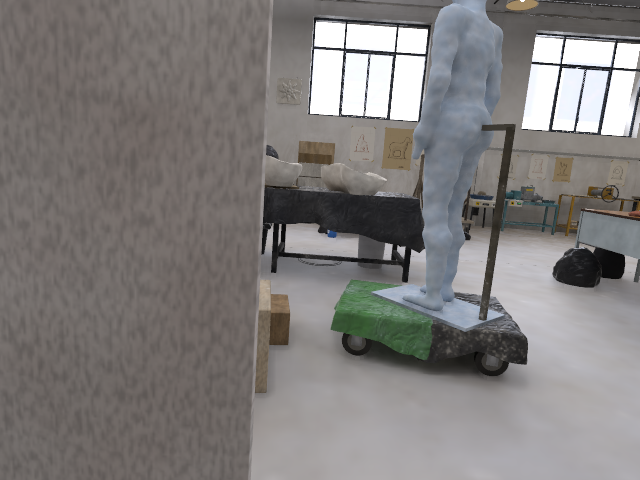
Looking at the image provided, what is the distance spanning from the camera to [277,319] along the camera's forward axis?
2.35 m

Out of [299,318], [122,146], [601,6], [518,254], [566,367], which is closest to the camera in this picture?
[122,146]

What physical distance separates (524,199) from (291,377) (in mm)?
7764

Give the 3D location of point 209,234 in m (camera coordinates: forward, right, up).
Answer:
(0.621, -0.167, 0.008)

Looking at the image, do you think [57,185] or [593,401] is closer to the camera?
[57,185]

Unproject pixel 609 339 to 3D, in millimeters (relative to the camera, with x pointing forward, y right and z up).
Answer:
(2845, 2002, -688)

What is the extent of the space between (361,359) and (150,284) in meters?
1.81

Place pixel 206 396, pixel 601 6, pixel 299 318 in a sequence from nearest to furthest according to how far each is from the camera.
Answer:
pixel 206 396 < pixel 299 318 < pixel 601 6

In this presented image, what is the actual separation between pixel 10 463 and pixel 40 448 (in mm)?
62

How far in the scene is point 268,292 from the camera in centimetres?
204.5

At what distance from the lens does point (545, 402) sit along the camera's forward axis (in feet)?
6.47

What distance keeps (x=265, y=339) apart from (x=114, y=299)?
4.058 ft

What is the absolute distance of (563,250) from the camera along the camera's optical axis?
21.280 feet

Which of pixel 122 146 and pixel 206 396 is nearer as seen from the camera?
pixel 122 146

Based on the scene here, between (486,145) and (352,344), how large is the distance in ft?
4.30

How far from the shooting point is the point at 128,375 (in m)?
0.66

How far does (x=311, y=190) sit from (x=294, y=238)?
204.7cm

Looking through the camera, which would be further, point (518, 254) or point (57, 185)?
point (518, 254)

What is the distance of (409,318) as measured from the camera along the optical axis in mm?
2196

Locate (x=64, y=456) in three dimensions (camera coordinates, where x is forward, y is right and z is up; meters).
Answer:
(0.692, -0.430, -0.364)

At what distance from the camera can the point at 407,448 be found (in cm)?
157.2

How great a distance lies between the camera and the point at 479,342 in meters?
2.10

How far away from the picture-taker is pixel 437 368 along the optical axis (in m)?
2.24
